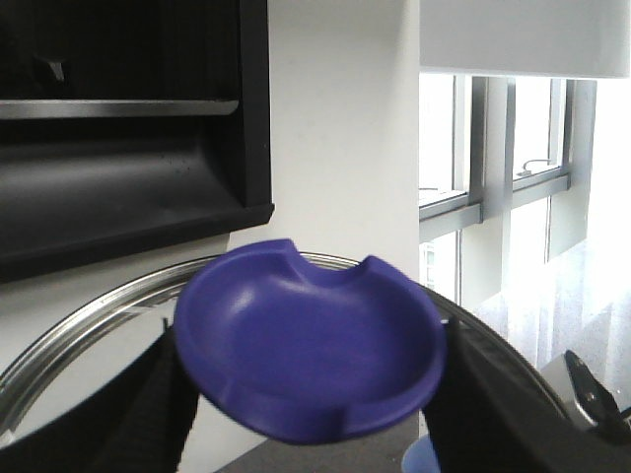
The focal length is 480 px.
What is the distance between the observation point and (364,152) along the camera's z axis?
2.302 ft

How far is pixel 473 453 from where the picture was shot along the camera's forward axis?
0.289 ft

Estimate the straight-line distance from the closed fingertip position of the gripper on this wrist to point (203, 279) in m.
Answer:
0.032

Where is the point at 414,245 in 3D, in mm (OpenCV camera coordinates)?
(167, 49, 825)

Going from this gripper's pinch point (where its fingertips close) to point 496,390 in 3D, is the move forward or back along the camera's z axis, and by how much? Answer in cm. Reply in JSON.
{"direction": "back", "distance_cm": 3.2}

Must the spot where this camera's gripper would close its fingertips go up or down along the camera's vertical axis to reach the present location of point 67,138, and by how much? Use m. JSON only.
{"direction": "up", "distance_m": 0.097}

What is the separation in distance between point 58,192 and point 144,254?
0.118m

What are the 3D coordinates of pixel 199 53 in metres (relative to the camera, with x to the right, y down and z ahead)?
(-0.110, -0.154, 0.461)

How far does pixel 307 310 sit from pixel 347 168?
0.569 meters

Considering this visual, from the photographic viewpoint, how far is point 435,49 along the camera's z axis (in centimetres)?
102.4

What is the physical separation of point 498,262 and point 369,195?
115.9 centimetres

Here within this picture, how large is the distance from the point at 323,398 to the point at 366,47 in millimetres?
639

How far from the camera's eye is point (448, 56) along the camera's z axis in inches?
41.78

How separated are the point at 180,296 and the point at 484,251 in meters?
1.746

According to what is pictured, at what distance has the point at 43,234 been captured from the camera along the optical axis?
1.209 feet

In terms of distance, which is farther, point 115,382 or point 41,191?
point 41,191

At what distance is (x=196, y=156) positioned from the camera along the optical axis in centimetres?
47.9

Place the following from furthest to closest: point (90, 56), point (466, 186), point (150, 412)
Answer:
point (466, 186) > point (90, 56) > point (150, 412)

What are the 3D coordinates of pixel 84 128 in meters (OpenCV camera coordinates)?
(-0.192, -0.073, 0.405)

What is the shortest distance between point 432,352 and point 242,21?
40.0 centimetres

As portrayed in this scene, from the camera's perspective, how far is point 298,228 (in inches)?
24.69

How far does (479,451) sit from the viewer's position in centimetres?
8.5

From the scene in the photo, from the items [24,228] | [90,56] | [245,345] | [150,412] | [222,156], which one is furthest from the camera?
[222,156]

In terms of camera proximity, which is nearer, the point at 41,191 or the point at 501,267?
the point at 41,191

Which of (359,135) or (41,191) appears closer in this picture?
(41,191)

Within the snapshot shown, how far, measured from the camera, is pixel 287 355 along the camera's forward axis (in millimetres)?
109

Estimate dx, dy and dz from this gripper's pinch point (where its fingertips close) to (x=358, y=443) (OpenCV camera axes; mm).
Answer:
(55, 259, 514)
